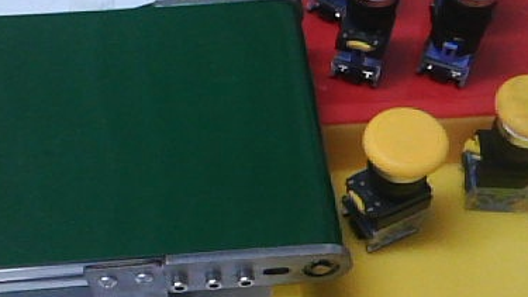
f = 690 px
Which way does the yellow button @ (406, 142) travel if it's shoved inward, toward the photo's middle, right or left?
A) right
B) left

B

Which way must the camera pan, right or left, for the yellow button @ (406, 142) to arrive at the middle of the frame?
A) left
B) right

B

